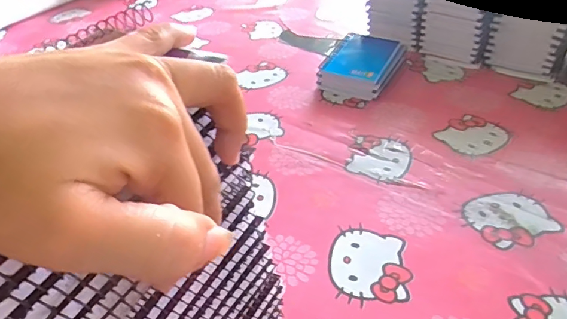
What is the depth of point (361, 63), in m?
0.690
